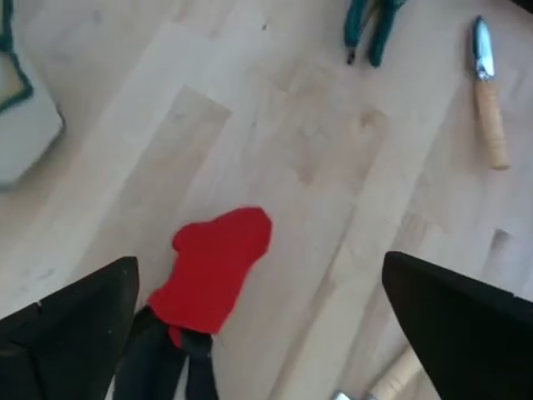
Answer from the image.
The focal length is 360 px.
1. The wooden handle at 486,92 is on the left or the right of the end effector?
Right.
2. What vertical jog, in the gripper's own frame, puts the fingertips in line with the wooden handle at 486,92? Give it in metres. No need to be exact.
Up by 0.04 m.
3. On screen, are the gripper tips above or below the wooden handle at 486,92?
Below.
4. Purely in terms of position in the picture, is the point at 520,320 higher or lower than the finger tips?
Lower.
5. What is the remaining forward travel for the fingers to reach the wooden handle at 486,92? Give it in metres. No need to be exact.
Roughly 0.28 m.
